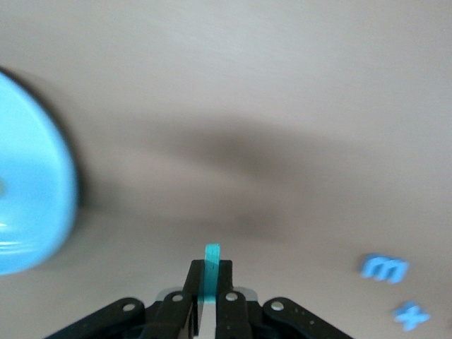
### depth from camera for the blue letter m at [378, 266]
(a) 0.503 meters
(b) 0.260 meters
b

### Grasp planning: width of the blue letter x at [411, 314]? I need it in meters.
0.024 meters.

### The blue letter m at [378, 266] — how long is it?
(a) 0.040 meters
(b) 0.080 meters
a

